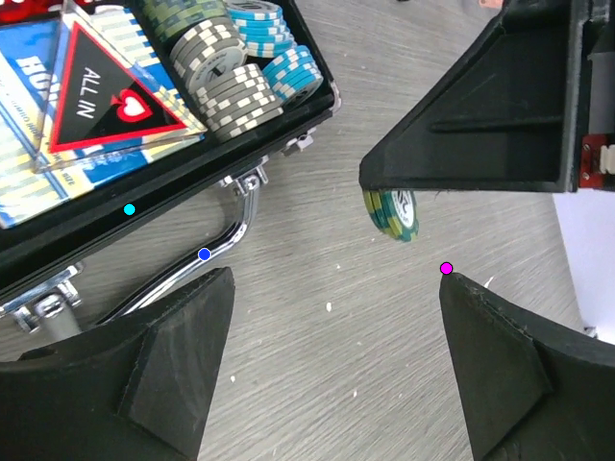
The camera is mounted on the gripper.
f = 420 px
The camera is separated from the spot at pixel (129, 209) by 6.8 in.
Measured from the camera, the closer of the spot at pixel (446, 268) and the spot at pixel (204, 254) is the spot at pixel (204, 254).
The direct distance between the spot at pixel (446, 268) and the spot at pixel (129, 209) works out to 11.6 in.
